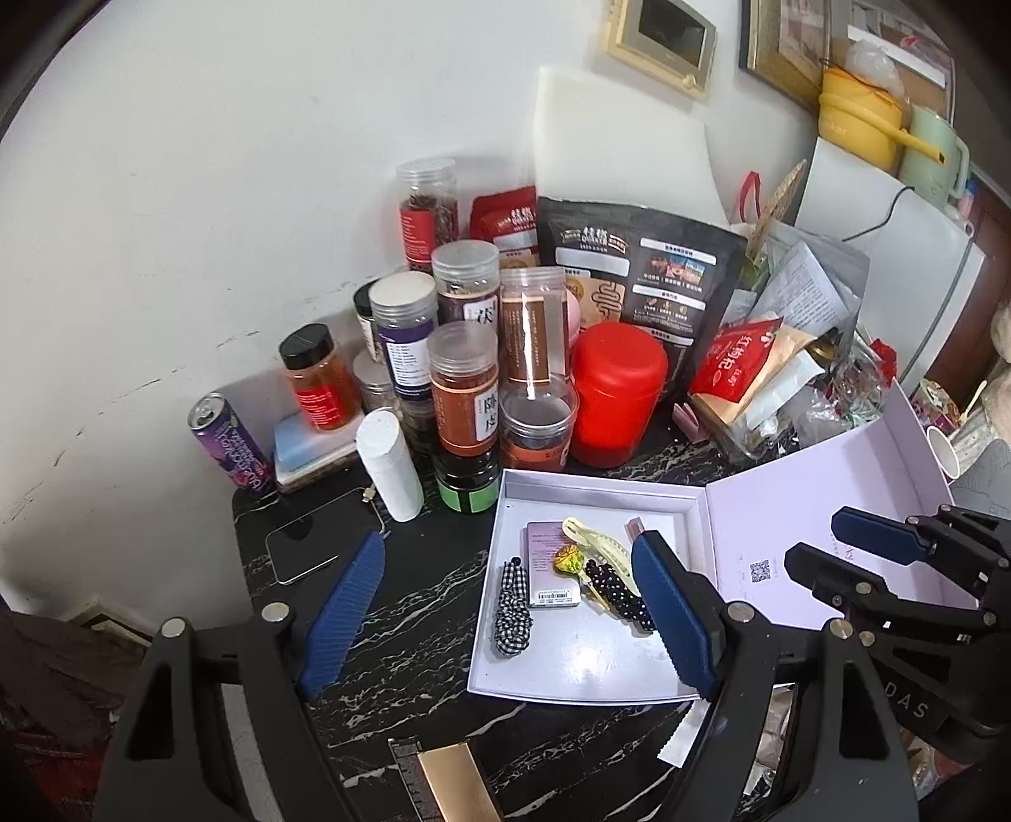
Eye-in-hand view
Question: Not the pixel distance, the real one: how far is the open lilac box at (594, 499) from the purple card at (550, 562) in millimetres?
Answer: 88 mm

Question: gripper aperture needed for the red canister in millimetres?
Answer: 84 mm

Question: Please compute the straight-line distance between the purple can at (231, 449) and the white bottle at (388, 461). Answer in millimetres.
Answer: 205 mm

